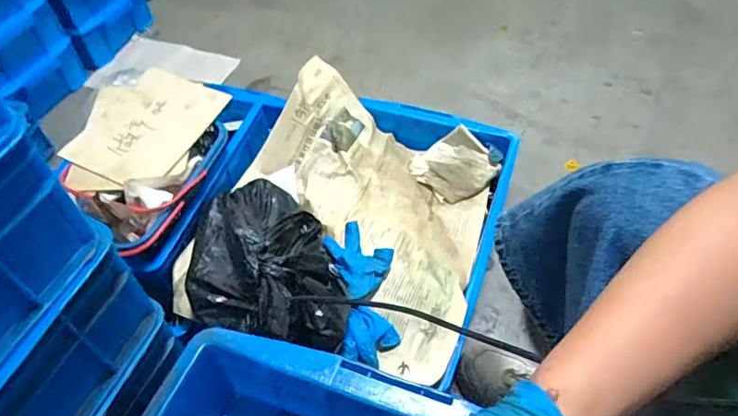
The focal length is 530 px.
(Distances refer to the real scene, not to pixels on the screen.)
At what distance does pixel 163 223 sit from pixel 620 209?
0.548m

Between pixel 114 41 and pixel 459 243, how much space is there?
0.981 metres

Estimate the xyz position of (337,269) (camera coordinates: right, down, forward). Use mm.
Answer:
(-42, 83, 710)

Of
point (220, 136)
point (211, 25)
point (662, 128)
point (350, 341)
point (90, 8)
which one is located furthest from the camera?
point (211, 25)

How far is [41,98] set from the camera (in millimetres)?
1154

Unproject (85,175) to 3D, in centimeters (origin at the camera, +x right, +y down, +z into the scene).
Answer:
(-38.4, -4.4, 71.5)

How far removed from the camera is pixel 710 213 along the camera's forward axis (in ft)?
0.980

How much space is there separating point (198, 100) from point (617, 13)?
3.682 feet

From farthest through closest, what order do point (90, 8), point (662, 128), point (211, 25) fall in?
point (211, 25) → point (90, 8) → point (662, 128)

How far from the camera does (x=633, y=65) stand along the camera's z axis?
3.922ft

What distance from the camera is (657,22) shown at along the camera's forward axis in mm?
1263

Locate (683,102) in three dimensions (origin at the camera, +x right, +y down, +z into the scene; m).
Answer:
(0.661, -0.221, 1.117)

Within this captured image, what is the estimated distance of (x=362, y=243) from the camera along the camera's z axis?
71.9cm

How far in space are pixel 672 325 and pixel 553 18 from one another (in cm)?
129.4

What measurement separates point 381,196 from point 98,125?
0.422m

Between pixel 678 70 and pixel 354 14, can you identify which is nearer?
pixel 678 70

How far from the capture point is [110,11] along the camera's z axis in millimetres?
1237

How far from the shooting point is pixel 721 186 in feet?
1.014

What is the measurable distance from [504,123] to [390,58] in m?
0.321

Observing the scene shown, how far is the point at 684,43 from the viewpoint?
117.9cm

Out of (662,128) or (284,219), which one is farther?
(662,128)

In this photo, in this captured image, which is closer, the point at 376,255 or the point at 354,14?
the point at 376,255

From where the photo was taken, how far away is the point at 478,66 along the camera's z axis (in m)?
1.175
